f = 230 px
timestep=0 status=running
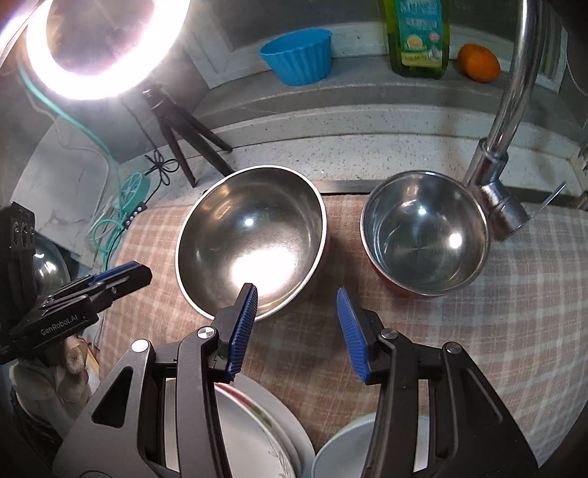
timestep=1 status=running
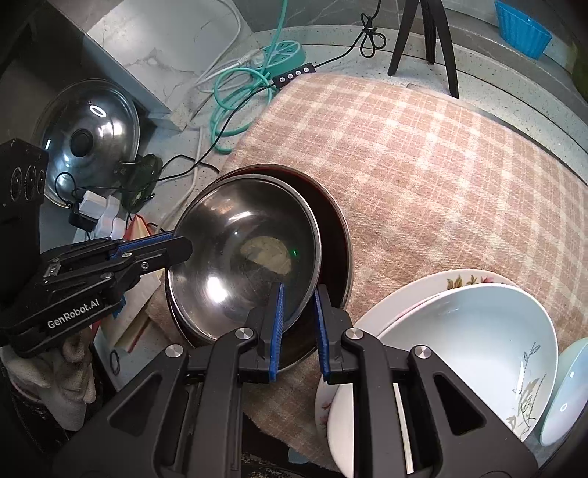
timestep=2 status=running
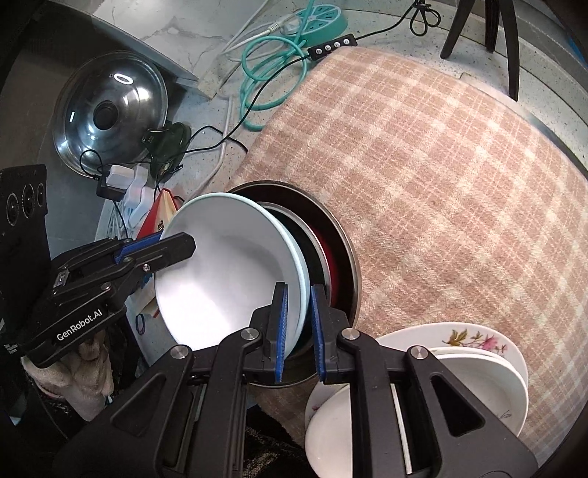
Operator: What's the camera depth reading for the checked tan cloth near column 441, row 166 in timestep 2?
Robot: 15.6 centimeters
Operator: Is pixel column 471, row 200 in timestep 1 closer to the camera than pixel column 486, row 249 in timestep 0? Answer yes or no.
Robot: no
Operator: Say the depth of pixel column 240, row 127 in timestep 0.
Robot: 34.8 centimeters
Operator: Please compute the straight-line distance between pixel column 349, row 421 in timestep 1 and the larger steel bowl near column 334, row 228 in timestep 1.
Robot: 13.0 centimeters
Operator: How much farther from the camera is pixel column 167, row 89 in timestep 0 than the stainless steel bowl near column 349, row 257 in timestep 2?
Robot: 17.3 centimeters
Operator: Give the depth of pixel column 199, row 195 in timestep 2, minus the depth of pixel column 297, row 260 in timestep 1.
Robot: 18.4 centimeters
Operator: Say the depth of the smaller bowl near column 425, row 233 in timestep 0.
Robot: 18.3 centimeters
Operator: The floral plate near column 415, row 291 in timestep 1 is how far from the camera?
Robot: 13.8 centimeters
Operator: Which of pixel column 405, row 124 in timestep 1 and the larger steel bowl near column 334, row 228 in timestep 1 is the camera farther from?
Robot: pixel column 405, row 124 in timestep 1
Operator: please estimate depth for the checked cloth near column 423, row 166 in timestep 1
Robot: 18.4 centimeters
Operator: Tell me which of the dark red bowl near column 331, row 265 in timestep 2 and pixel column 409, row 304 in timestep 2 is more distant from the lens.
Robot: pixel column 409, row 304 in timestep 2
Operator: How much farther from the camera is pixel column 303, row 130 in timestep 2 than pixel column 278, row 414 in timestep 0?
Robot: 7.2 centimeters
